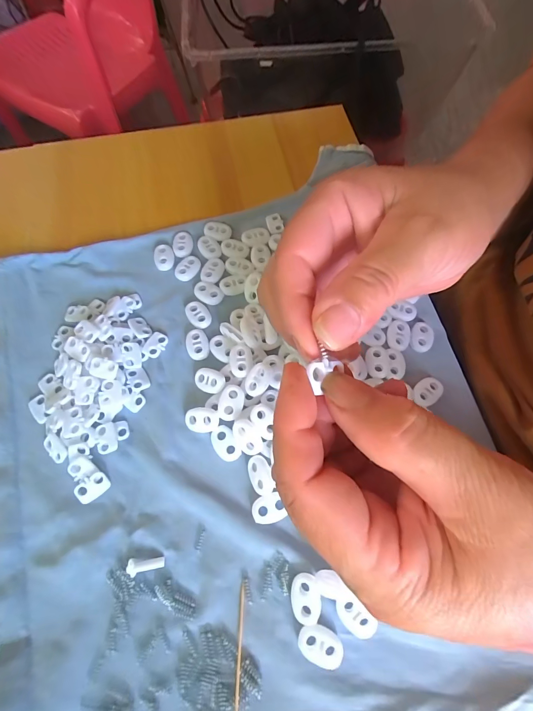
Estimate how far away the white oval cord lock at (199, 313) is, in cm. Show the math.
Endpoints: (198, 301), (198, 328)
True size ≈ 1.9 cm
Apparent size = 328 - 301 = 27 px
Focal length ≈ 330 px
Distance from the camera = focal length * true size / apparent size = 330 * 1.9 / 27 = 23.2 cm
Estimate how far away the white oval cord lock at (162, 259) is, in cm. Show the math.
Endpoints: (164, 244), (164, 271)
True size ≈ 2.1 cm
Apparent size = 271 - 244 = 27 px
Distance from the camera = focal length * true size / apparent size = 330 * 2.1 / 27 = 25.7 cm
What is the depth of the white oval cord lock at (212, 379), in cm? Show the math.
Endpoints: (194, 381), (225, 381)
True size ≈ 2.0 cm
Apparent size = 225 - 194 = 31 px
Distance from the camera = focal length * true size / apparent size = 330 * 2.0 / 31 = 21.3 cm
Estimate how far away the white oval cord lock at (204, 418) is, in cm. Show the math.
Endpoints: (184, 420), (219, 420)
True size ≈ 2.1 cm
Apparent size = 219 - 184 = 35 px
Distance from the camera = focal length * true size / apparent size = 330 * 2.1 / 35 = 19.8 cm
